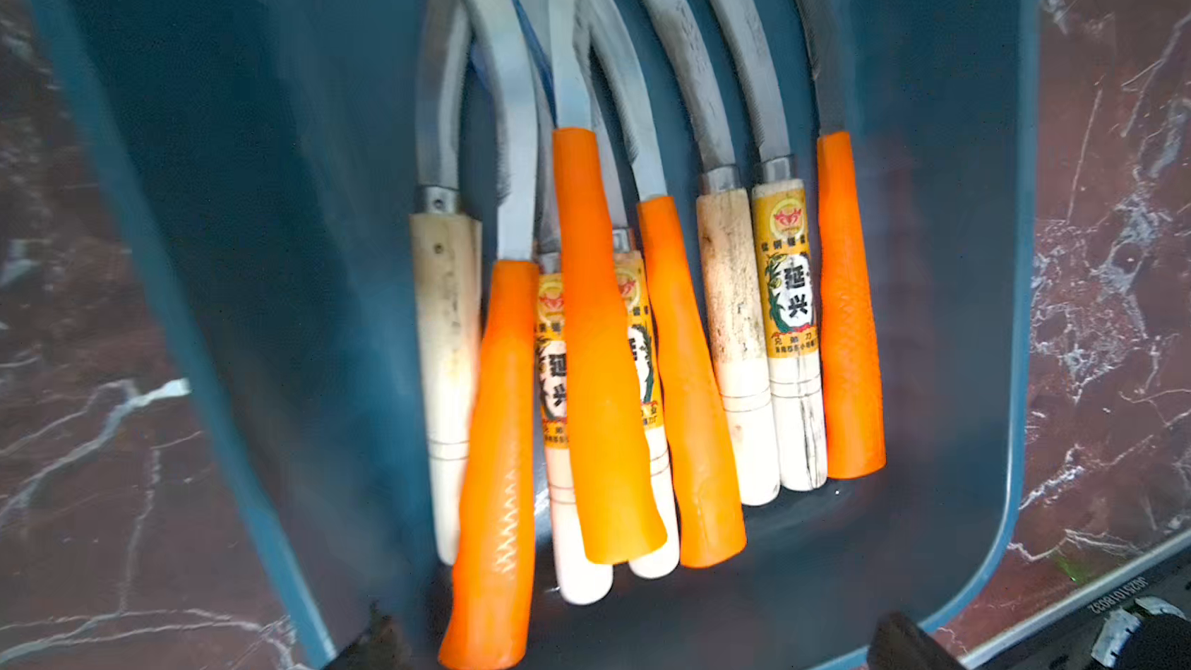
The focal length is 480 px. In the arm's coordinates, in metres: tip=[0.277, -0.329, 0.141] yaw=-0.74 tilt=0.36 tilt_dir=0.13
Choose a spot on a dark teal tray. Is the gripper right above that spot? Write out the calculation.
Dark teal tray: pixel (233, 56)
Spot straight below the gripper: (588, 470)
Offset right in the image ≈ -0.101 m
Offset up in the image ≈ 0.127 m
Image right, in the arm's axes = (cos(yaw), sin(yaw)) = (cos(-0.74), sin(-0.74)) = (0.738, -0.674)
Image up, in the arm's axes = (-sin(yaw), cos(yaw)) = (0.674, 0.738)
Move = offset right × image right + offset up × image up = -0.101 × (0.738, -0.674) + 0.127 × (0.674, 0.738) = (0.011, 0.162) m
Goal = tip + move = (0.277, -0.329) + (0.011, 0.162) = (0.288, -0.167) m
Length of the move = √(0.011² + 0.162²) = 0.162 m
Lined up (within 0.02 m)? 0.162 ≥ 0.02, so no
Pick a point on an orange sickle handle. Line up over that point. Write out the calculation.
Orange sickle handle: pixel (854, 417)
Spot straight below the gripper: (588, 470)
Offset right in the image ≈ 0.127 m
Offset up in the image ≈ 0.002 m
Image right, in the arm's axes = (cos(yaw), sin(yaw)) = (cos(-0.74), sin(-0.74)) = (0.738, -0.674)
Image up, in the arm's axes = (-sin(yaw), cos(yaw)) = (0.674, 0.738)
Move = offset right × image right + offset up × image up = 0.127 × (0.738, -0.674) + 0.002 × (0.674, 0.738) = (0.095, -0.084) m
Goal = tip + move = (0.277, -0.329) + (0.095, -0.084) = (0.372, -0.413) m
Length of the move = √(0.095² + (-0.084)²) = 0.127 m
Lined up to begin with (within 0.02 m)? 0.127 ≥ 0.02, so no
